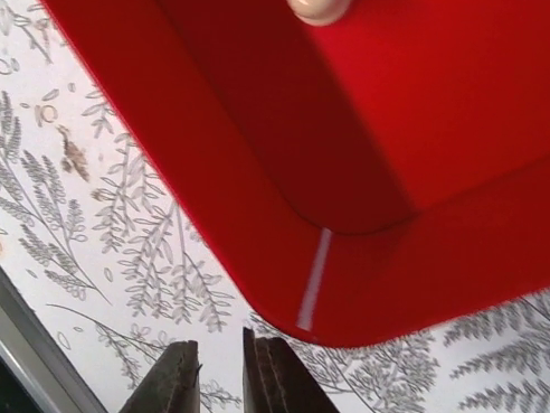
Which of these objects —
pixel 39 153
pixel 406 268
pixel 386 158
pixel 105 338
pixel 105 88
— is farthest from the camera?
pixel 105 338

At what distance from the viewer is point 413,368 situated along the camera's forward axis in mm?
167

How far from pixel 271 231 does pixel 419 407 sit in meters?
0.09

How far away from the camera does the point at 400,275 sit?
4.52 inches

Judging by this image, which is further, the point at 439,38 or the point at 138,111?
the point at 439,38

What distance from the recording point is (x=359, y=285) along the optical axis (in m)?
0.12

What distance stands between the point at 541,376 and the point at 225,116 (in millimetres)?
125

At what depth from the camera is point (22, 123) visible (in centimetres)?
16.1

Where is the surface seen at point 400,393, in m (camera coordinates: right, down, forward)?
(0.042, 0.064, 0.171)

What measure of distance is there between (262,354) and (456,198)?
79 millimetres

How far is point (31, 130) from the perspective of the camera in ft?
0.53

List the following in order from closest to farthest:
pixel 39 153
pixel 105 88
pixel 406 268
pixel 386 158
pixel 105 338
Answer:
pixel 105 88
pixel 406 268
pixel 386 158
pixel 39 153
pixel 105 338

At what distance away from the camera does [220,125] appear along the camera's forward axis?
0.13 metres

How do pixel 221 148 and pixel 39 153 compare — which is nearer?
pixel 221 148

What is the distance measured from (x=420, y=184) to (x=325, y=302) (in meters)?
0.05

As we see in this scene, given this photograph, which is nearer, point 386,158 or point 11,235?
point 386,158

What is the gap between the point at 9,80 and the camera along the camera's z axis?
0.16 m

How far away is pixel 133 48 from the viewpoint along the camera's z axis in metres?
0.11

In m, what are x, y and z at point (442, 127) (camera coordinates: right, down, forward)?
(0.044, -0.021, 0.132)

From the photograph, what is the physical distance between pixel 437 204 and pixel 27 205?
0.14 m

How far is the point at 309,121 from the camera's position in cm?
13.8

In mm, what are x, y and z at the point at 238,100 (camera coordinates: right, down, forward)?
(-11, -31, 140)

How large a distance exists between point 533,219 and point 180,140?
7.7 cm
